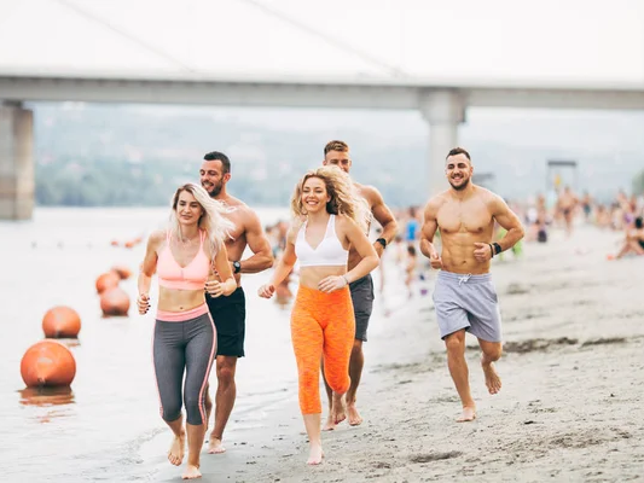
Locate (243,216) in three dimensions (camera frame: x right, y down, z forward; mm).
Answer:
(-545, -172, 8500)

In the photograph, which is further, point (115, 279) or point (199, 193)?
point (115, 279)

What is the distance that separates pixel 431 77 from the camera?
236ft

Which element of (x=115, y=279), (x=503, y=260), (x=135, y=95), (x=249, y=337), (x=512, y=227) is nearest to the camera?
(x=512, y=227)

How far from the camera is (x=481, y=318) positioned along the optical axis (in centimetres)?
890

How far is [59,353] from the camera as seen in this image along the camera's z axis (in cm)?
1265

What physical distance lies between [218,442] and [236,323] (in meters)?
0.99

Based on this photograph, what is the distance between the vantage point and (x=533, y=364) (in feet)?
39.5

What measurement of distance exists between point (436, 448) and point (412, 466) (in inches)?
20.1

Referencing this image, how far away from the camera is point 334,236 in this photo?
8.02m

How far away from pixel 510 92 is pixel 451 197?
65548mm

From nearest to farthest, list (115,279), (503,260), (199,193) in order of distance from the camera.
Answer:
(199,193) → (115,279) → (503,260)

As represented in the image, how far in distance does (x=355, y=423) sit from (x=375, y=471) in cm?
201

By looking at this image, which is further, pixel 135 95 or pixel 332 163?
pixel 135 95

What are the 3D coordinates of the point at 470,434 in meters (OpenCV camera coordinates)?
(1.00, 1.30, 8.23)

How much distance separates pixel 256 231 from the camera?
8.52 meters

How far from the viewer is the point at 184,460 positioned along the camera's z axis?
8.51 meters

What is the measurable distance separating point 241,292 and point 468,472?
2209 mm

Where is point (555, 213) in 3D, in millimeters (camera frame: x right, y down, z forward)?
(11284, -1374, 59276)

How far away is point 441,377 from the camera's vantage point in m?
12.2

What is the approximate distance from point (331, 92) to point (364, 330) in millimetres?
64545

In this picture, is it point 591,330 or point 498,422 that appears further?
point 591,330

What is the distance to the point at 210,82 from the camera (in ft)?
241
